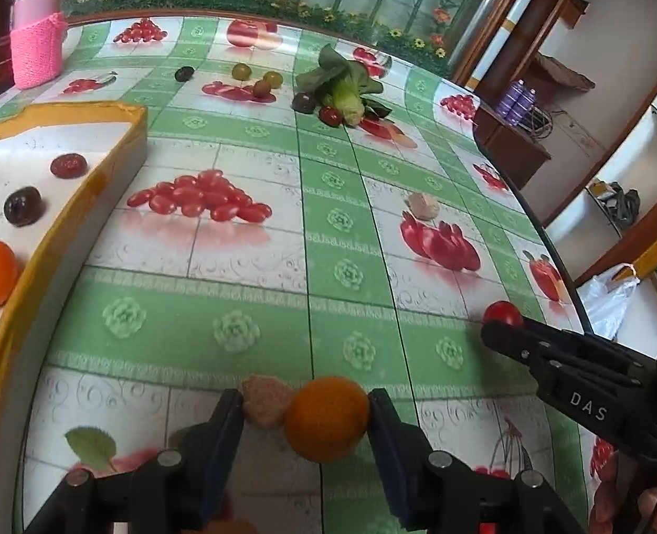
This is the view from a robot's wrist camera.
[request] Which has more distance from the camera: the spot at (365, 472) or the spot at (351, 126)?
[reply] the spot at (351, 126)
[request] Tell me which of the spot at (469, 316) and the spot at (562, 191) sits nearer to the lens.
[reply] the spot at (469, 316)
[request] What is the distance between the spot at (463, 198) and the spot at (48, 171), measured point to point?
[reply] 15.7 inches
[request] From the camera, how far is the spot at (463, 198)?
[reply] 13.5 inches
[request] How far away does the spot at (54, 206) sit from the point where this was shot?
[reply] 5.9 inches
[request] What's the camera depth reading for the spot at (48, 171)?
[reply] 6.5 inches
